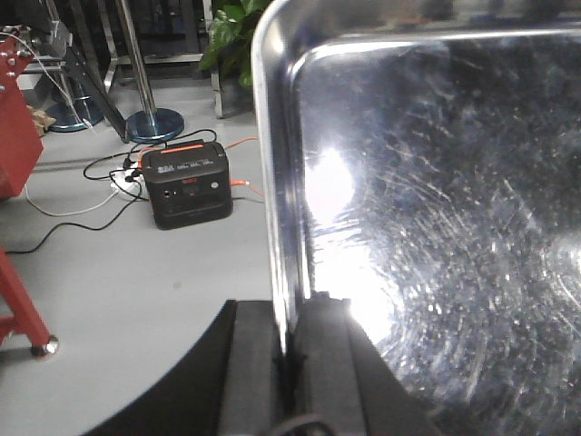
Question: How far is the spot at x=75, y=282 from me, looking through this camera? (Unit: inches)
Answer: About 64.1 inches.

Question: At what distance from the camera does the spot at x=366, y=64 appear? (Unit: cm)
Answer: About 19.8 centimetres.

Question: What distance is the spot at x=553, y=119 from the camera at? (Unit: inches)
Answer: About 7.8 inches.

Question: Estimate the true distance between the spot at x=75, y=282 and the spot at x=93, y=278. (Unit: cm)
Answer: About 6.3 centimetres.

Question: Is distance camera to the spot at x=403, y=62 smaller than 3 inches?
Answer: No.

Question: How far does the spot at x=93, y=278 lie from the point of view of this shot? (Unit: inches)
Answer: About 64.3 inches.

